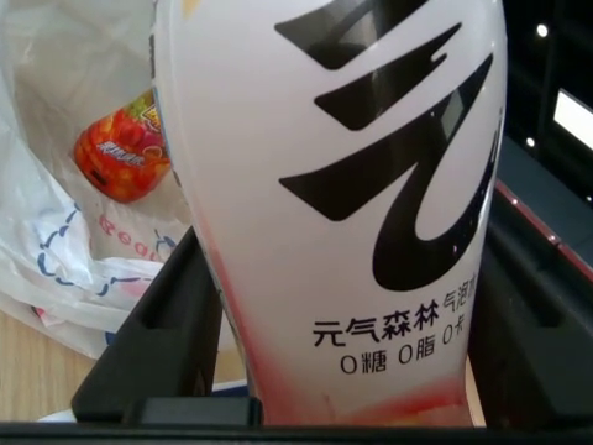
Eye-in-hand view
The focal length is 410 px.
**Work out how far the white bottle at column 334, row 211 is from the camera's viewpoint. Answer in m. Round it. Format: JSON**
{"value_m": 0.06}

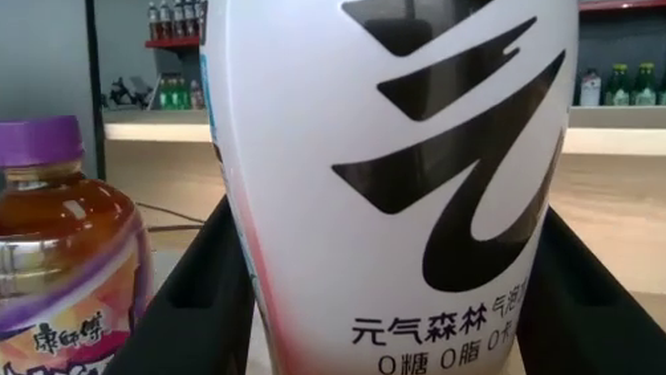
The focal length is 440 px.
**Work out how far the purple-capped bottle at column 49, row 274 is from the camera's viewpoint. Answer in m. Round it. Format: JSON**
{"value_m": 0.16}

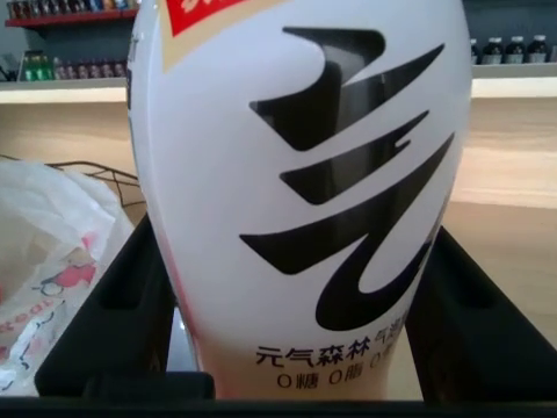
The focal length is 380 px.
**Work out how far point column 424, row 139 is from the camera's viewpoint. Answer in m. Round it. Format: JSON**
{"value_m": 0.07}

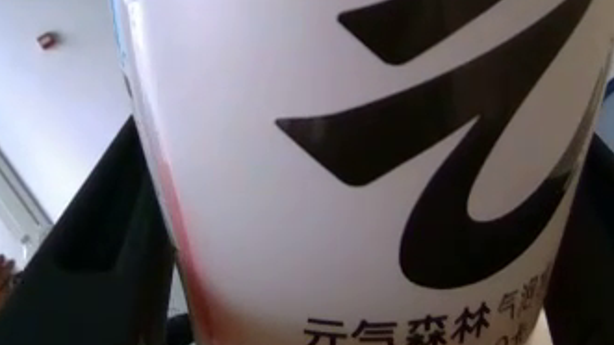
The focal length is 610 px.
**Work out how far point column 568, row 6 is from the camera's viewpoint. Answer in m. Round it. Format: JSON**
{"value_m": 0.06}

